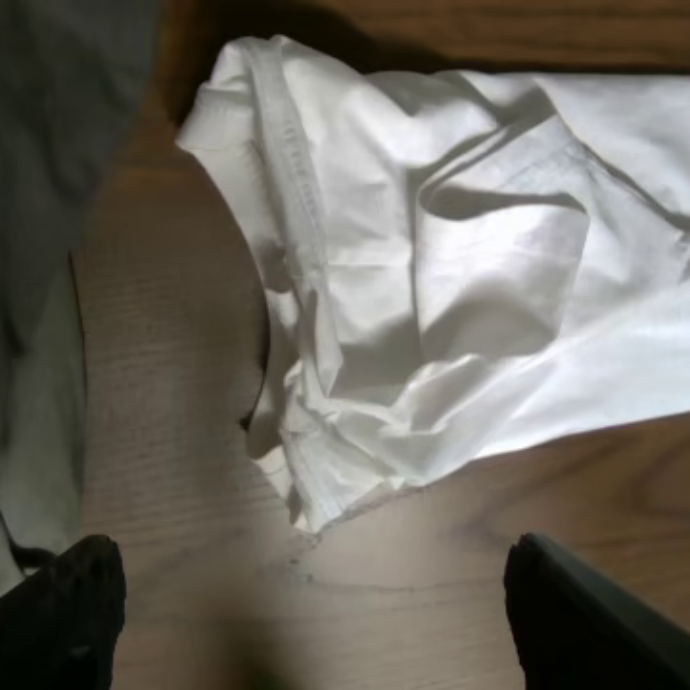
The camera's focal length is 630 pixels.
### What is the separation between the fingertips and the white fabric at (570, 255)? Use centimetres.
About 20.9 centimetres.

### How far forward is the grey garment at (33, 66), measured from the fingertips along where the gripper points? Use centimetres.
Around 16.6 centimetres to go.

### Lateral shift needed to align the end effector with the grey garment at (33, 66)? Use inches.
3.9 inches left.

